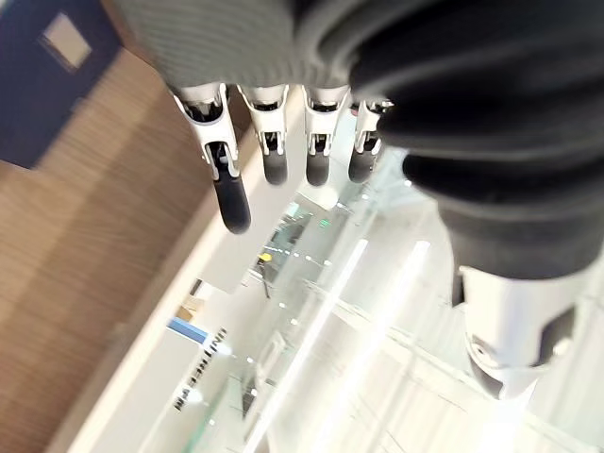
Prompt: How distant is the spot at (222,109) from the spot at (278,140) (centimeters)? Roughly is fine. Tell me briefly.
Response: Taking depth into account, the spot at (278,140) and the spot at (222,109) are 6 cm apart.

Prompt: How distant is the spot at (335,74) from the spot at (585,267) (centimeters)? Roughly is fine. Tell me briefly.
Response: Taking depth into account, the spot at (585,267) and the spot at (335,74) are 12 cm apart.

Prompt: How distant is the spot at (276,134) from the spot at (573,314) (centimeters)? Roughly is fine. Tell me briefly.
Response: Taking depth into account, the spot at (573,314) and the spot at (276,134) are 20 cm apart.

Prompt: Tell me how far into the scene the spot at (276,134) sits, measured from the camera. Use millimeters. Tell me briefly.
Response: The depth of the spot at (276,134) is 170 mm.

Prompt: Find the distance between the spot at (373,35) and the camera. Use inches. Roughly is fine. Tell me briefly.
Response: From the viewpoint of this photo, the spot at (373,35) is 2 in away.

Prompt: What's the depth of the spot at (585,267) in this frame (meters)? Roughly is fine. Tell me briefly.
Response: The spot at (585,267) appears at a camera distance of 0.11 m.

